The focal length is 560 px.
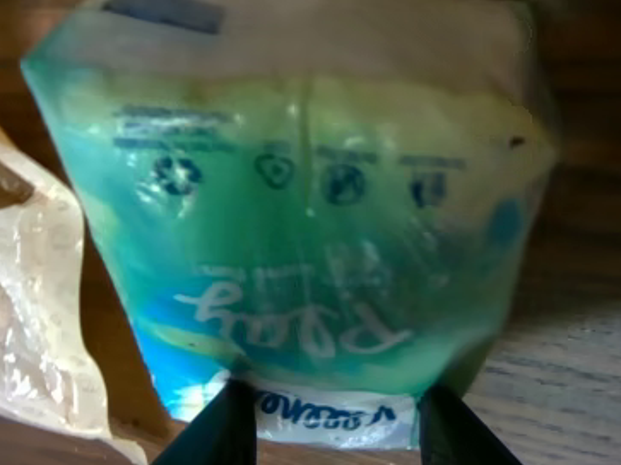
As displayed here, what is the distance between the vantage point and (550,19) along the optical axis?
0.210 feet

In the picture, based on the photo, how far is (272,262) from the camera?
7.2 centimetres

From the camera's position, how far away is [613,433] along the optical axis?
97 mm

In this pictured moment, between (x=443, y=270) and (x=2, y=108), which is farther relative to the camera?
(x=2, y=108)

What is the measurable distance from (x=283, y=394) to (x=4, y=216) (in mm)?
76

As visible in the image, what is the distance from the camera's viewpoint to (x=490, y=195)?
2.53 inches

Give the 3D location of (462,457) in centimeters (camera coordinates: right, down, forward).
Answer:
(1.9, 2.8, 6.8)

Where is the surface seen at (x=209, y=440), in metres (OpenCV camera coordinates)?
(-0.013, 0.027, 0.073)

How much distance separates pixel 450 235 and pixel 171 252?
36mm

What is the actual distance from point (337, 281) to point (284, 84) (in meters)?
0.03

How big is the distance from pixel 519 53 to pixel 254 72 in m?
0.03

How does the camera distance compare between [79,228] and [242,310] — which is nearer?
[242,310]

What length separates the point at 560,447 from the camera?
0.345 ft

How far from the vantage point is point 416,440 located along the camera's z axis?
9.4cm

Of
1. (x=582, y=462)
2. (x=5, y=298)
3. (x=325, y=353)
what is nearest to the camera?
(x=325, y=353)

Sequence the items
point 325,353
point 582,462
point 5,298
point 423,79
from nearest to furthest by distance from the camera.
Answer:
1. point 423,79
2. point 325,353
3. point 582,462
4. point 5,298

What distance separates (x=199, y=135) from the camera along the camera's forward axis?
6.3cm

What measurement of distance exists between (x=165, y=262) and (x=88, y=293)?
0.256ft

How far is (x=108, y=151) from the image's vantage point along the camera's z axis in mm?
67

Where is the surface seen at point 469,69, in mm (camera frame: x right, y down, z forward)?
(18, -18, 60)

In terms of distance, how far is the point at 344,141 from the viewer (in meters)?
0.06

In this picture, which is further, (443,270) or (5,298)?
(5,298)

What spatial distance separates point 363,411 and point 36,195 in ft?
0.27
